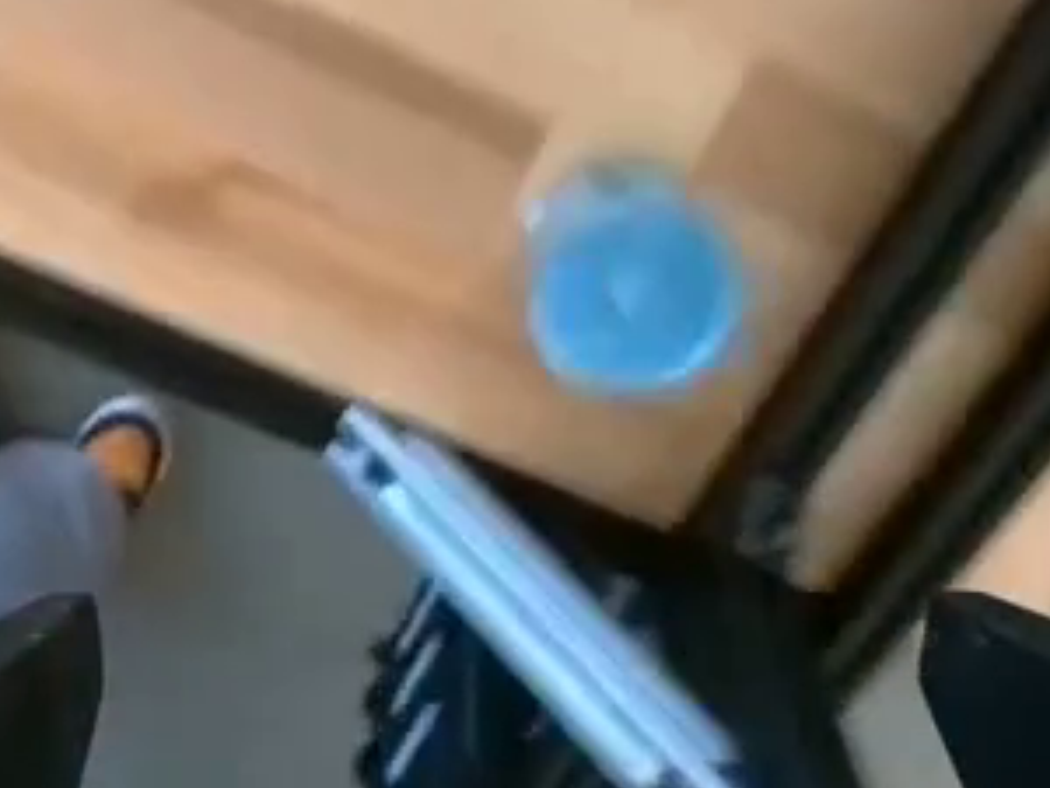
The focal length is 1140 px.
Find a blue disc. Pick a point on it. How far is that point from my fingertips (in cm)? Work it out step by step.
Where the fingertips would meet: at (537, 630), depth: about 10.9 cm
Blue disc: at (635, 281), depth: about 26.9 cm
Ahead = object depth - fingertip depth = 26.9 - 10.9 = 16.0 cm
Right of the fingertips: about 3.9 cm
Down from the fingertips: about -5.5 cm
Total distance = sqrt(ahead^2 + right^2 + down^2) = sqrt(16.0^2 + 3.9^2 + (-5.5)^2) = 17.4 cm
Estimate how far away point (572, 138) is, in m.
0.291
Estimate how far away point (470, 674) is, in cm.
44.3
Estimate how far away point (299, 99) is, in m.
0.290
